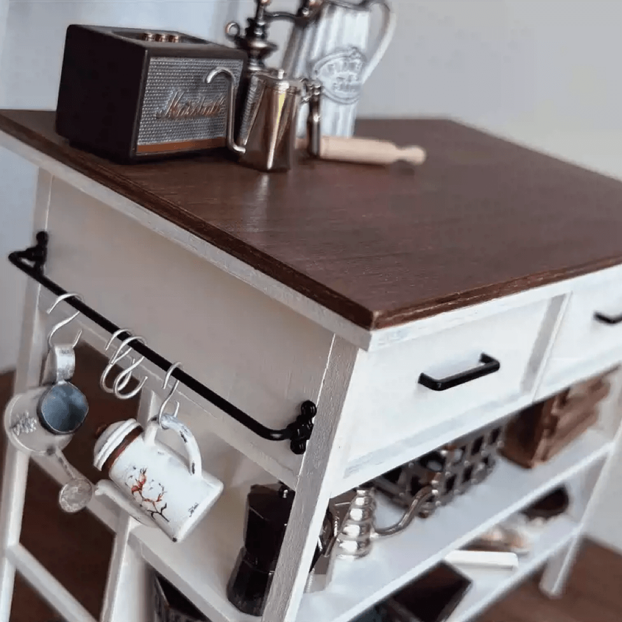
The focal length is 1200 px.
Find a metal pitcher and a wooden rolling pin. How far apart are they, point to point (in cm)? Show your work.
Metal pitcher: pixel (265, 118), depth ≈ 22.9 cm
Wooden rolling pin: pixel (363, 150), depth ≈ 25.8 cm
Offset in the image plane ≈ 2.0 cm
Depth offset = 25.8 - 22.9 = 2.9 cm
Total distance = √(offset in the image plane² + depth offset²) = √(2.0² + 2.9²) = 3.5 cm
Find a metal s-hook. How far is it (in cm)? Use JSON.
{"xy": [169, 395], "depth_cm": 21.6}
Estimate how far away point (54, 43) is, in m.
0.35
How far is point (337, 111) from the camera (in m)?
0.27
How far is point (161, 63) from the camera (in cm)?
21.1
